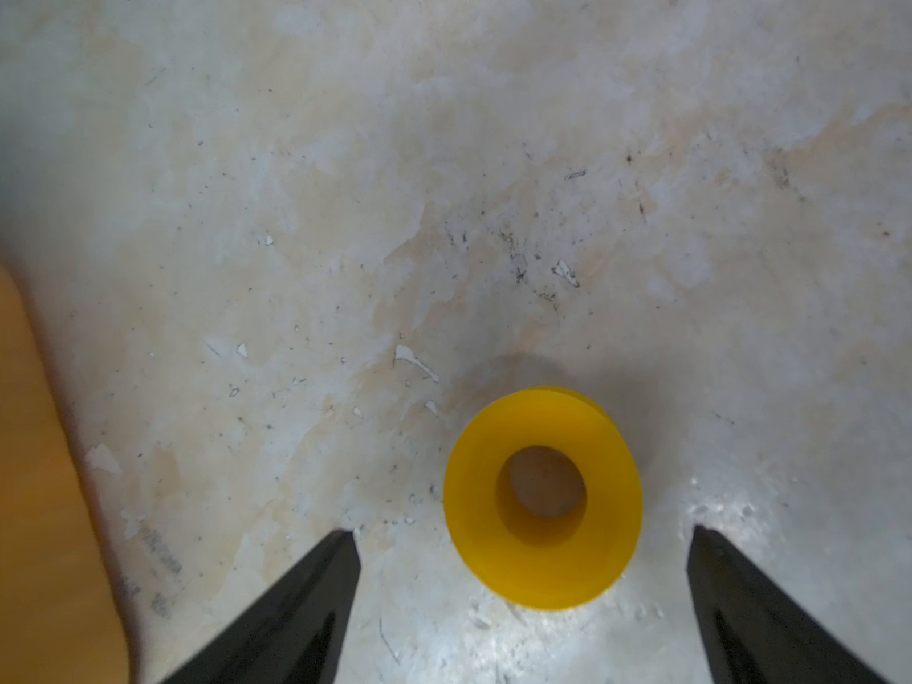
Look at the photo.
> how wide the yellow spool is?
0.057 m.
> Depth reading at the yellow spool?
0.109 m.
